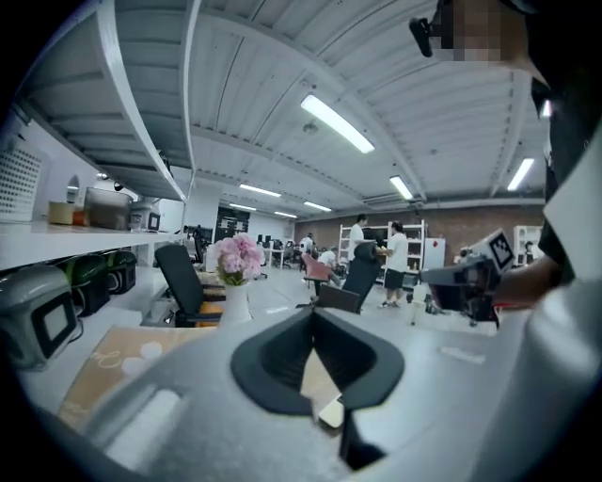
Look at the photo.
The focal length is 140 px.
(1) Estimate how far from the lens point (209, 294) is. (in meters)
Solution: about 1.353 meters
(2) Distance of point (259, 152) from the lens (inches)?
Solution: about 96.7 inches
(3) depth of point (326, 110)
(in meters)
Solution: about 1.243 meters
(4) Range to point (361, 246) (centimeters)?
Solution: about 127.2 centimeters
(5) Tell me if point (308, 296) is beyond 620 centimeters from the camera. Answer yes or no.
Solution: no
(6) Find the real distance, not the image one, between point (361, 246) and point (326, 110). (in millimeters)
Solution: about 1513 millimeters
